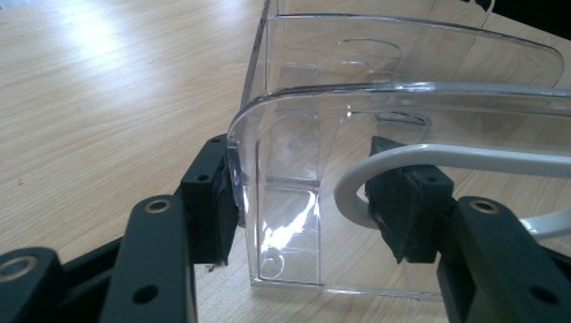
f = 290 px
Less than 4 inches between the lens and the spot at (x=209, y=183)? yes
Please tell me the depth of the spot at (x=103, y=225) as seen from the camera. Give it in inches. 7.5 inches
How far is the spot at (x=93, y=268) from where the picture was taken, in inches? 2.7 inches
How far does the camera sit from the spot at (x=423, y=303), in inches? 6.9 inches
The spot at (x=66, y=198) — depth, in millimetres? 202 millimetres
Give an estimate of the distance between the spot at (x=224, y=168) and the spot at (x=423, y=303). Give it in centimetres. 15.9 centimetres
